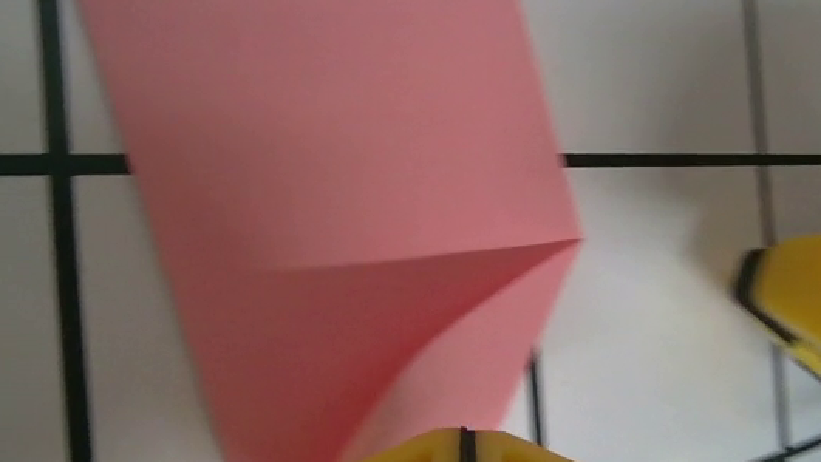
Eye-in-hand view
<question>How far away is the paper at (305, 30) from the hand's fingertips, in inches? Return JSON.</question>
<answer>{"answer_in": 3.7}</answer>
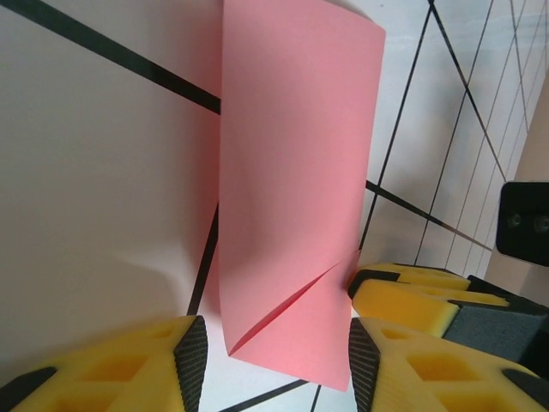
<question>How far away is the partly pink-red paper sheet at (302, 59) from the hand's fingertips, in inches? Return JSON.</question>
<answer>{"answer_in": 3.3}</answer>
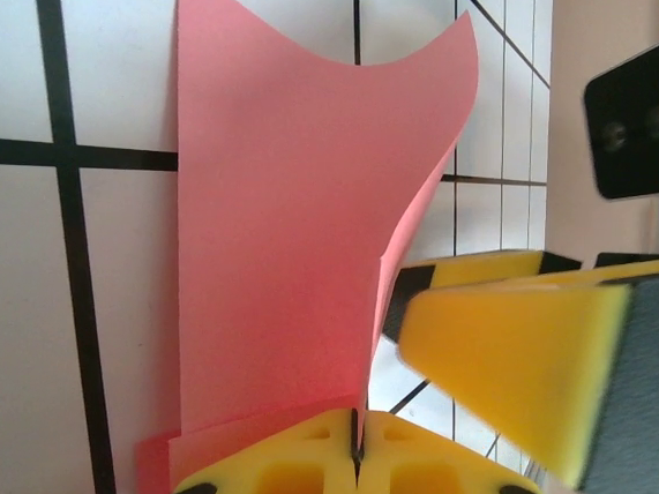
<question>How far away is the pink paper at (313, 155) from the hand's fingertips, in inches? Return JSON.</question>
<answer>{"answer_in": 2.8}</answer>
